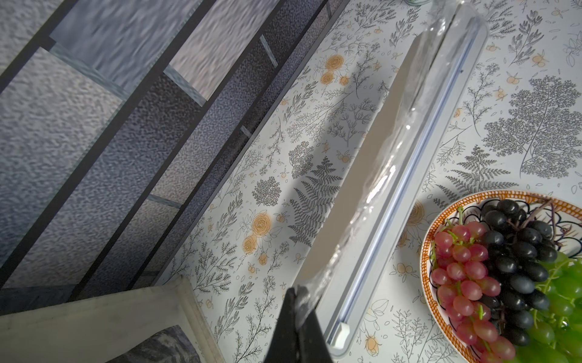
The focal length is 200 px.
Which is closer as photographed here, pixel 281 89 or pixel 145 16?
pixel 145 16

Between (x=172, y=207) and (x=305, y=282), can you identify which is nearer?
(x=305, y=282)

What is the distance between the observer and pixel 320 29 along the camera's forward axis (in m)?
0.519

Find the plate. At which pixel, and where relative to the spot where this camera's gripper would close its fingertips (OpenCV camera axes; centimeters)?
(425,261), offset (16.6, 4.6, 16.3)

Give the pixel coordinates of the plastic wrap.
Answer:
(377, 188)

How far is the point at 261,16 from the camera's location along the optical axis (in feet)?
1.262

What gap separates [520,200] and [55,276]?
0.641 m

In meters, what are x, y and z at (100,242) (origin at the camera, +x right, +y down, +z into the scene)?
(-0.315, 0.096, 0.333)

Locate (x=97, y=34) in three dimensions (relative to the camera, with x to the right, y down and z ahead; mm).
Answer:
(-226, -157, 235)

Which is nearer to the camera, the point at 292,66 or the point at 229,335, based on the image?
the point at 229,335

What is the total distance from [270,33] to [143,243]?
1.521 ft

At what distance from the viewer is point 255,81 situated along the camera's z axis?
43.7 cm

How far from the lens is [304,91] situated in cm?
45.1

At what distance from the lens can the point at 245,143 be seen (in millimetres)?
490

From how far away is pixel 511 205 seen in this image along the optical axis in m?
0.233

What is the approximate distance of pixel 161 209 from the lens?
1.285ft

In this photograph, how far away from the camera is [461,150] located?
314mm

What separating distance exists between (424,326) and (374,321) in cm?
6.0

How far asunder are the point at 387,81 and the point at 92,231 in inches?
21.94
